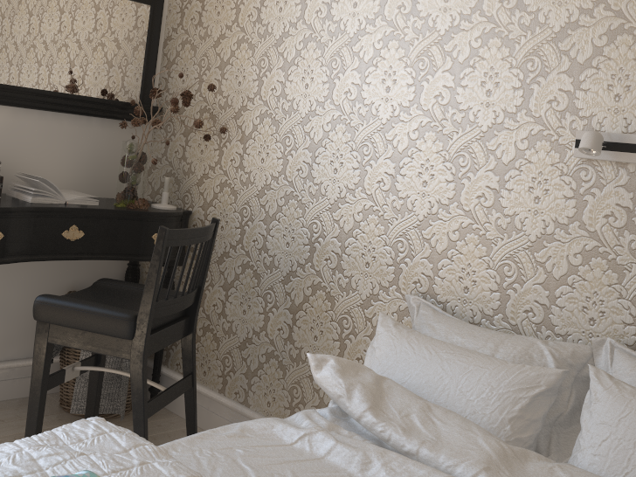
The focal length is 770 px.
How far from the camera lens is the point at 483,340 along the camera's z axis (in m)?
2.09

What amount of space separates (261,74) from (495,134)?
1039 millimetres

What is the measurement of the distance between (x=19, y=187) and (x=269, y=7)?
1180 millimetres

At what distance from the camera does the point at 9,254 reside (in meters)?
2.57

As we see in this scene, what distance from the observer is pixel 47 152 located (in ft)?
9.97

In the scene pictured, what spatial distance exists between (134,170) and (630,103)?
186 cm

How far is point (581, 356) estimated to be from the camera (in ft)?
6.59

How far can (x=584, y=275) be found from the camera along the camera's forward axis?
208cm

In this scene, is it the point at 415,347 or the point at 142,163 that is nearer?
the point at 415,347

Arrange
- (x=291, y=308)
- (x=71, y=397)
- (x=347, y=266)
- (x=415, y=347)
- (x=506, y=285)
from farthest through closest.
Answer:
(x=71, y=397) > (x=291, y=308) > (x=347, y=266) > (x=506, y=285) > (x=415, y=347)

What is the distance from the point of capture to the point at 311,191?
2.73 meters

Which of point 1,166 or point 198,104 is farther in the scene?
point 198,104

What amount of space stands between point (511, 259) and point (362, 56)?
848mm

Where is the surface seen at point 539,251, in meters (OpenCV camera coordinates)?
(0.60, 0.03, 2.16)

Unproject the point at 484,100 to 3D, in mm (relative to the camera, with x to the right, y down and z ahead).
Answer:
(487, -403, 2259)

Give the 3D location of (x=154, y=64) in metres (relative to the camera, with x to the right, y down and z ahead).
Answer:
(-0.72, -0.77, 3.31)

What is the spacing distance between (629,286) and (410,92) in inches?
34.1

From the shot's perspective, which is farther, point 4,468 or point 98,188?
point 98,188

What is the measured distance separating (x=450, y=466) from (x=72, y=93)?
2.16 m

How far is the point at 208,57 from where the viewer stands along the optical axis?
3.13 metres

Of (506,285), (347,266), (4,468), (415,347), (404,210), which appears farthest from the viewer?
(347,266)

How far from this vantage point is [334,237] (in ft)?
8.72

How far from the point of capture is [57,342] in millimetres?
2374
